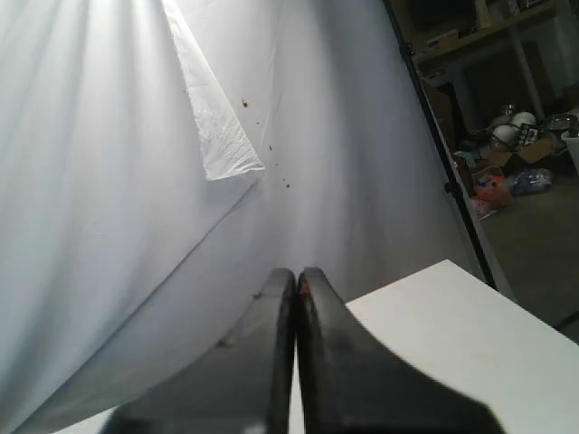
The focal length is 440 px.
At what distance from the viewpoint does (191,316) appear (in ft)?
4.606

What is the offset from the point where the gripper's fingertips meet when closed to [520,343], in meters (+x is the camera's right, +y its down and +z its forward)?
(0.278, 0.138, 0.424)

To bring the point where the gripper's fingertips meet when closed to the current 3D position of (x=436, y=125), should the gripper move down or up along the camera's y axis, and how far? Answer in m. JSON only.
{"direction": "up", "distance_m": 0.238}

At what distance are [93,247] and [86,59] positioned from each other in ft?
1.645

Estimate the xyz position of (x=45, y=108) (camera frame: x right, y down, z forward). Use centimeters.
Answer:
(-62.7, -23.9, 116.2)

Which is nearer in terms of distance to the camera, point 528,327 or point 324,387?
point 324,387

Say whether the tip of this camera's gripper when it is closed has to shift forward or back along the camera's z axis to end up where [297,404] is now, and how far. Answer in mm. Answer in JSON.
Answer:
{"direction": "forward", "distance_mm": 475}

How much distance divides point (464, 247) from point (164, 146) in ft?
2.997

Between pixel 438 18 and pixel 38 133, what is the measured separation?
9.053 feet

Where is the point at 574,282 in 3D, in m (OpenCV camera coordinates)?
(1.141, 0.327, 1.796)

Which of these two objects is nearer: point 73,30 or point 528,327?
point 528,327

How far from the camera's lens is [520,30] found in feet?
9.822

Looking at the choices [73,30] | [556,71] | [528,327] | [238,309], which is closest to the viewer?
[528,327]

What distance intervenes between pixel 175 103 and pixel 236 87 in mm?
175

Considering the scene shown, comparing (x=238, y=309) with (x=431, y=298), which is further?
(x=238, y=309)

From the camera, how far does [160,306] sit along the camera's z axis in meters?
1.379

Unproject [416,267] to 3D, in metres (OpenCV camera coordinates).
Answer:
(0.390, 0.203, 1.365)

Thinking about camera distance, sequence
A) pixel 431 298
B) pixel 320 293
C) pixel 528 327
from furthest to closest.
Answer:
pixel 431 298 → pixel 528 327 → pixel 320 293

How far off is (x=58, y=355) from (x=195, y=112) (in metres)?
0.798

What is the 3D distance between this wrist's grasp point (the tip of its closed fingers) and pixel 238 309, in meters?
1.354

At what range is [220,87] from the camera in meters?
1.230

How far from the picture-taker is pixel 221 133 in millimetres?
1220

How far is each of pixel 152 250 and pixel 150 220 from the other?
92 millimetres

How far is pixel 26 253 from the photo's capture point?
119.3 centimetres

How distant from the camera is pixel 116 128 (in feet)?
3.930

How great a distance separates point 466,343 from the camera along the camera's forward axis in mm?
583

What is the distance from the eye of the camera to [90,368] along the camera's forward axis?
53.52 inches
